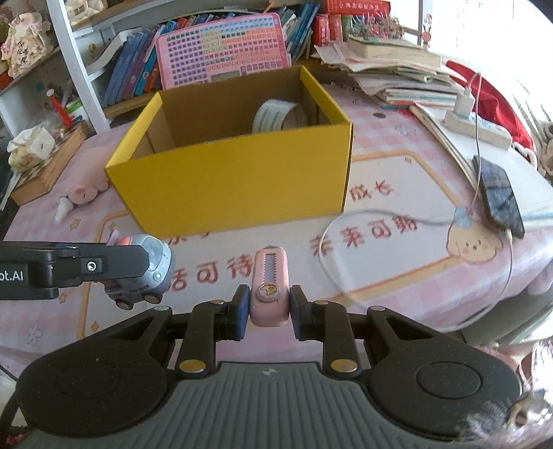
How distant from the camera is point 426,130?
41.6 cm

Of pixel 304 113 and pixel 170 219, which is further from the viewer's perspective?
pixel 304 113

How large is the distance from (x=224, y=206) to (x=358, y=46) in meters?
0.525

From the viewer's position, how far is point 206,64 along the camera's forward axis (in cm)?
53.0

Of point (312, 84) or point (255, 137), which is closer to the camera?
point (255, 137)

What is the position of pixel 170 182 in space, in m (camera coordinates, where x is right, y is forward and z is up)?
(-0.095, 0.239, 0.046)

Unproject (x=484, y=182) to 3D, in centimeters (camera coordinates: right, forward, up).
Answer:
(32.6, 28.0, 7.1)

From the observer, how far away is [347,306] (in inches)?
9.00

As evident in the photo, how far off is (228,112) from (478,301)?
1.484 ft

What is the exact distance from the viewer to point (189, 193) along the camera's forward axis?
253 millimetres

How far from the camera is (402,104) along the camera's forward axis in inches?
18.16

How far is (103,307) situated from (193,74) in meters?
0.556

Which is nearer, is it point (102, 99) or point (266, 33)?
point (266, 33)

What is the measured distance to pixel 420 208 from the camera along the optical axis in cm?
29.3

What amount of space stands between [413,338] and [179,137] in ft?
1.484

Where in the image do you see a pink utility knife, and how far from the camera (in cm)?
(270,290), 12.3 cm

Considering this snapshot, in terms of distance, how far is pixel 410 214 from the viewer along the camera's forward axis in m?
0.289

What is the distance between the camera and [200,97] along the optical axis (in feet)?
1.206
